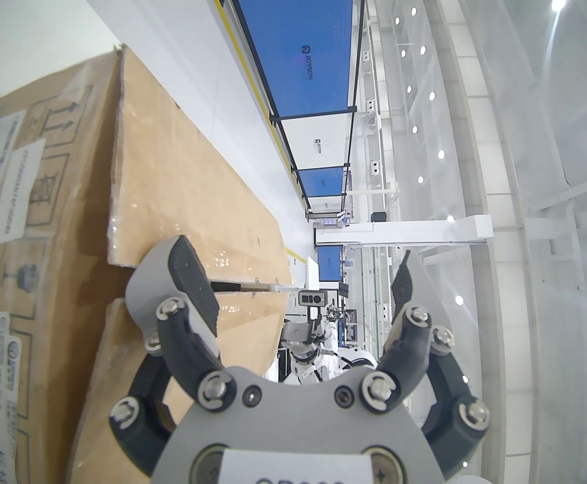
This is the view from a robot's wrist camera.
- Need to know the nearer one: point x=339, y=110 or point x=444, y=183.
= point x=339, y=110
- Which is the closer of the two, point x=404, y=94 or point x=493, y=453?
= point x=493, y=453
- What's the straight distance from point x=411, y=213 over to point x=404, y=94 in feet?
= 11.2
- What distance separates point x=444, y=415 from the camera in feet?
= 0.2
- State how much farther from the camera point x=411, y=213 is than point x=315, y=140. I need it in feet.
= 8.5
- Straight-line distance, point x=444, y=415 to point x=493, y=453 in feet?
= 22.4
